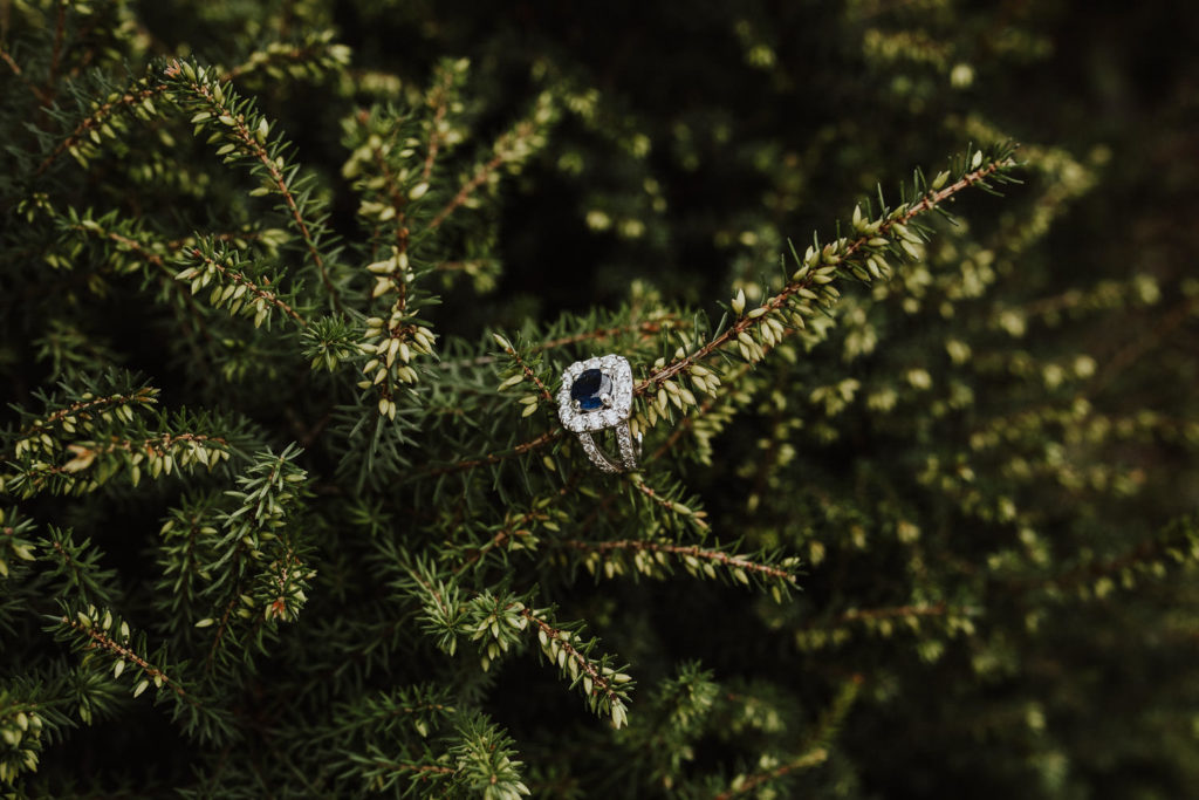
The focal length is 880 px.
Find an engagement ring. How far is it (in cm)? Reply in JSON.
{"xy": [601, 408], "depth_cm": 13.9}
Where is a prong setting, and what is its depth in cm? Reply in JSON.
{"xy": [608, 400], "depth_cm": 13.8}
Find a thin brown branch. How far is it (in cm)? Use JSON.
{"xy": [809, 278], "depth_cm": 14.2}
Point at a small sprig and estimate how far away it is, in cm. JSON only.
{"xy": [826, 272], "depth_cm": 14.1}
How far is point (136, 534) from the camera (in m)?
0.189
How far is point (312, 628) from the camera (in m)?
0.172
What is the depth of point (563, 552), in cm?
17.2
